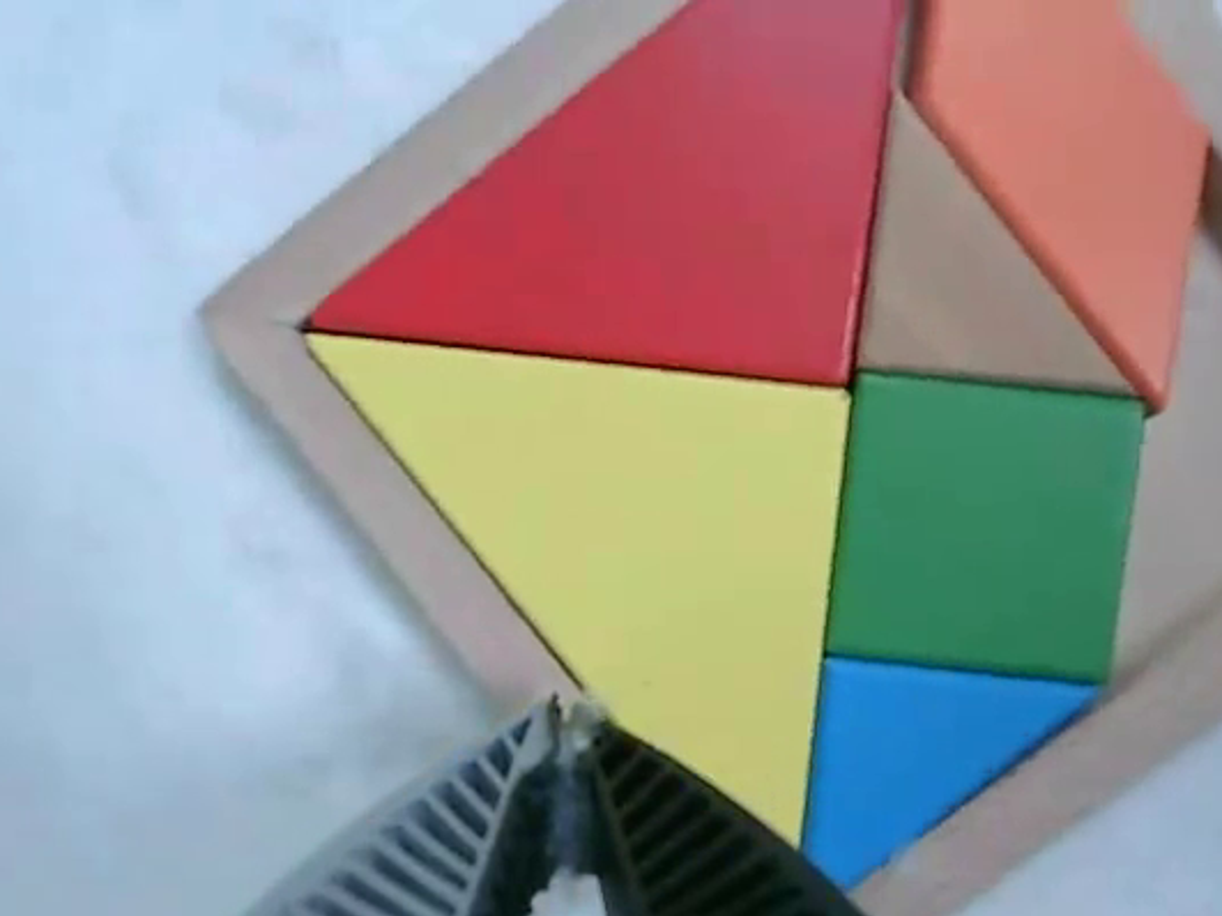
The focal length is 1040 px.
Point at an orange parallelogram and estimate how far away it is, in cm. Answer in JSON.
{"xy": [1062, 162], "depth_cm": 11.7}
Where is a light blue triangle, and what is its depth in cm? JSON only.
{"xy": [912, 746], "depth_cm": 12.1}
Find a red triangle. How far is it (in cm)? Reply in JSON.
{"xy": [647, 208], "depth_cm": 12.0}
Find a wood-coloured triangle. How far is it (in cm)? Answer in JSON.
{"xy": [970, 277], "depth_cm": 11.8}
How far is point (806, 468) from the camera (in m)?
0.120
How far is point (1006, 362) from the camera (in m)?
0.118
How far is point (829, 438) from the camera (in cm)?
11.9
